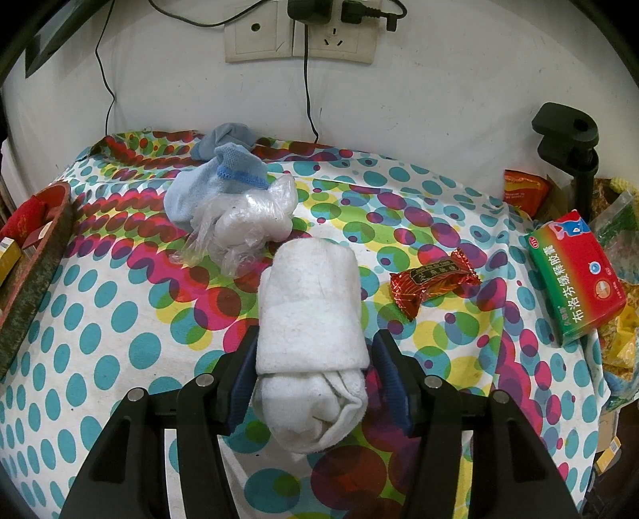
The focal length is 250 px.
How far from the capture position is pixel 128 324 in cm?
12.1

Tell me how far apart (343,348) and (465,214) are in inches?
8.14

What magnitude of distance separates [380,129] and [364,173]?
6.4cm

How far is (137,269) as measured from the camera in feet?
0.489

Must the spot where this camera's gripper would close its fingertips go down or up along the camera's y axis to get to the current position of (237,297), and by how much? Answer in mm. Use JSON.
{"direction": "up", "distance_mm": 21}

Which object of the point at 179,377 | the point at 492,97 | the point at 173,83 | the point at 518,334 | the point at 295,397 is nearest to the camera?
the point at 295,397

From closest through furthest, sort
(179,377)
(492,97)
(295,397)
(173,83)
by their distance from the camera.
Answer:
1. (295,397)
2. (179,377)
3. (492,97)
4. (173,83)

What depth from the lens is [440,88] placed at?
180 mm

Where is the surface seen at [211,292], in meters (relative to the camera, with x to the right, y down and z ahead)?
(-0.066, 0.013, 0.142)

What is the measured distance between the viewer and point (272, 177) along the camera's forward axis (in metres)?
0.218

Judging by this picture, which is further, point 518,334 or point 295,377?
point 518,334

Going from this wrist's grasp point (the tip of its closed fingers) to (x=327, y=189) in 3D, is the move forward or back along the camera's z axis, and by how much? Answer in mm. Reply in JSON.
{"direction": "forward", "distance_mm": 86}

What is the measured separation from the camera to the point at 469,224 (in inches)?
7.90

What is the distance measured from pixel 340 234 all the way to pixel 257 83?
0.707 ft

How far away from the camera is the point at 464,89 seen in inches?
6.71

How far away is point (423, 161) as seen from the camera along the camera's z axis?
9.87 inches

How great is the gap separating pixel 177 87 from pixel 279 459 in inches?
16.01

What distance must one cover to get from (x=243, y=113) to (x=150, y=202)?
15.8 cm

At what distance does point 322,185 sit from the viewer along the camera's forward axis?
217mm

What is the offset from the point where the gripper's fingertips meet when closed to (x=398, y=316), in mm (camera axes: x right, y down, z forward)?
(46, -9, 9)

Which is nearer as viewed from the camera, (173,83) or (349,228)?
(349,228)

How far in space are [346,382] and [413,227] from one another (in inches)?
5.87

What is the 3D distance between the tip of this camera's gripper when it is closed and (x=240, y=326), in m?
0.045

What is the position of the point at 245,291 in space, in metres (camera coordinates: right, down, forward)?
(-0.044, 0.013, 0.144)

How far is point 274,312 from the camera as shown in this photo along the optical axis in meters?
0.089

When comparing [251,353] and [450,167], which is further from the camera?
[450,167]

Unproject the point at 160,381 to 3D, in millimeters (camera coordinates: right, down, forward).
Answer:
(-86, 60, 104)
